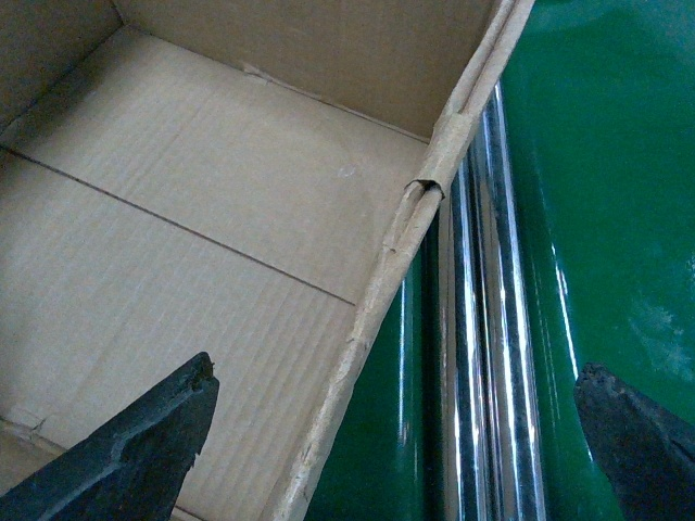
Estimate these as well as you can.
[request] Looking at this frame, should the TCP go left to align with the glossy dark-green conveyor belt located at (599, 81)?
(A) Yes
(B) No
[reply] (B)
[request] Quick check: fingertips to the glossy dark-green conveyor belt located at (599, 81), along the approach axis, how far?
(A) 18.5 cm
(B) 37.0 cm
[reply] (B)
